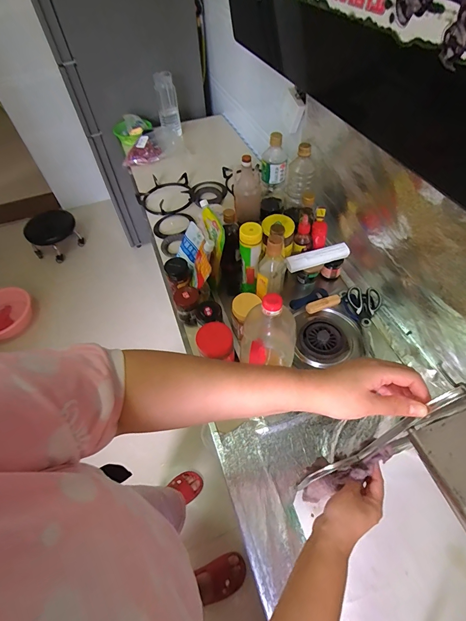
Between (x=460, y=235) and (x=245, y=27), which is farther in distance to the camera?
(x=245, y=27)

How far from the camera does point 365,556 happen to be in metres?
0.516

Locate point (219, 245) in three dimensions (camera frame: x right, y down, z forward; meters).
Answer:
(-0.033, -0.162, 0.777)

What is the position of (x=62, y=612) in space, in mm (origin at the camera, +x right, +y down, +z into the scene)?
(-109, 193, 200)

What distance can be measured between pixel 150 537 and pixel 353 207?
849 millimetres

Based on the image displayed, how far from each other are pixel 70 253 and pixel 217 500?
170.4 centimetres

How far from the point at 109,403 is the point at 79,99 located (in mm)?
1503

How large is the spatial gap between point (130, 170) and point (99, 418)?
1270 millimetres

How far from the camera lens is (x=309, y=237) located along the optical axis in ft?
2.877

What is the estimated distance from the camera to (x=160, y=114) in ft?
4.359

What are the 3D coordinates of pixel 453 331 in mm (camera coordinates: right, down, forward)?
(458, 43, 651)

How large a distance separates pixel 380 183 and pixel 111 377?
0.715 metres

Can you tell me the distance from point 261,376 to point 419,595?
46.7cm

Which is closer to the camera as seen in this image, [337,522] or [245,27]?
[337,522]

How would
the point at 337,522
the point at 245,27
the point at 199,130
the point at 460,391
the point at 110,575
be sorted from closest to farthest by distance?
the point at 110,575 < the point at 460,391 < the point at 337,522 < the point at 245,27 < the point at 199,130

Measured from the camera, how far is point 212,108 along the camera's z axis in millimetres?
1657

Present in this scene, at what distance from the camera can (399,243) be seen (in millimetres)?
732

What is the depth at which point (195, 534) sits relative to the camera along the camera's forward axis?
114.7 cm

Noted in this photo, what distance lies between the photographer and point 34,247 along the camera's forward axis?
6.495ft

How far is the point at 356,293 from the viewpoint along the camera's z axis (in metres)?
0.845

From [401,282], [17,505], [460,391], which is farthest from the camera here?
[401,282]

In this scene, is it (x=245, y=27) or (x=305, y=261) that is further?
(x=245, y=27)

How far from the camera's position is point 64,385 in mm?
287
